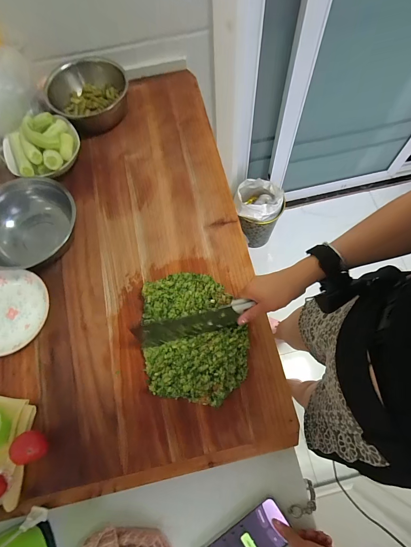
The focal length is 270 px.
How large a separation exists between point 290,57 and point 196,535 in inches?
63.74

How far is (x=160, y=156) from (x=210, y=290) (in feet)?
1.276

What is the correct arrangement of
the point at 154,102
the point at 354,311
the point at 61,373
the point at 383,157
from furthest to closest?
the point at 383,157 > the point at 154,102 > the point at 61,373 > the point at 354,311

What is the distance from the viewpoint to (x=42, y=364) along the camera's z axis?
524 mm

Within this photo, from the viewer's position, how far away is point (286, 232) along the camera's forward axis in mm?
1645

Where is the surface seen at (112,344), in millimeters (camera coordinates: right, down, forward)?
(-187, 152, 537)

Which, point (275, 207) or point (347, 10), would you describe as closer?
point (347, 10)

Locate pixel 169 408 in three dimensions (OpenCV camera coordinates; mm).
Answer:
(-68, 263, 481)

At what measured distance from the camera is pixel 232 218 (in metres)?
0.647

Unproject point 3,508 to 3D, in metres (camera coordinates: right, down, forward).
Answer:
(-0.336, 0.395, 0.411)

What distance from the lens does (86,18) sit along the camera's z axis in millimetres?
1060

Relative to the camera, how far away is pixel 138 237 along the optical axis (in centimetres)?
62.6

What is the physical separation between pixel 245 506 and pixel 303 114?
1383 millimetres

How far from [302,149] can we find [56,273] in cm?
121.8

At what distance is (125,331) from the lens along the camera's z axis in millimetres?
542

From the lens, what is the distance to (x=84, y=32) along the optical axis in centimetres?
110.8

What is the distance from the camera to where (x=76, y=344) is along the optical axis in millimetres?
540

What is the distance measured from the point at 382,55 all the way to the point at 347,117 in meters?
0.216

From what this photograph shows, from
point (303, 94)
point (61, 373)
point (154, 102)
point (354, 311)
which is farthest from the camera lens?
point (303, 94)

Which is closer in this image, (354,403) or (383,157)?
(354,403)

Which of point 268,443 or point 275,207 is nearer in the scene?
point 268,443

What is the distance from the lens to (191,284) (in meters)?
0.567

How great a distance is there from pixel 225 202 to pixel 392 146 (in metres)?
1.281
